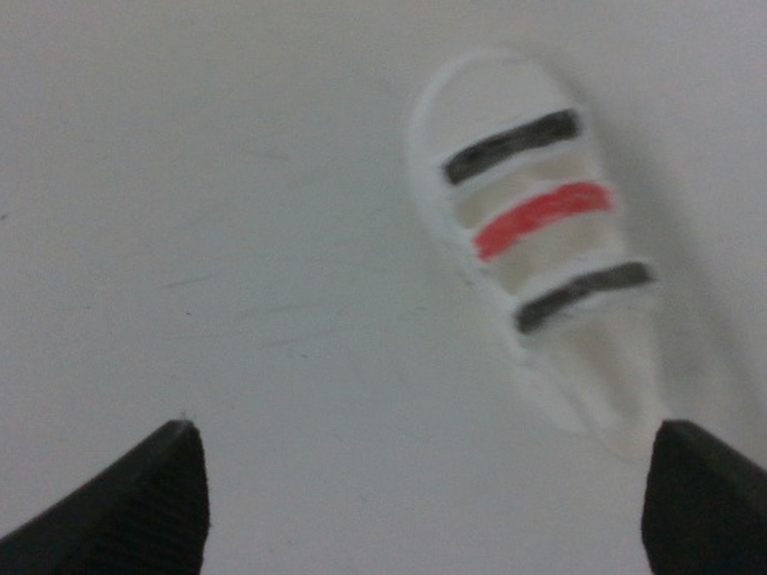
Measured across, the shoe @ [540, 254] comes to 1.8 inches.
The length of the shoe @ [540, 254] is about 4.9 inches.
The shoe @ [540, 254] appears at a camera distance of 7.7 inches.
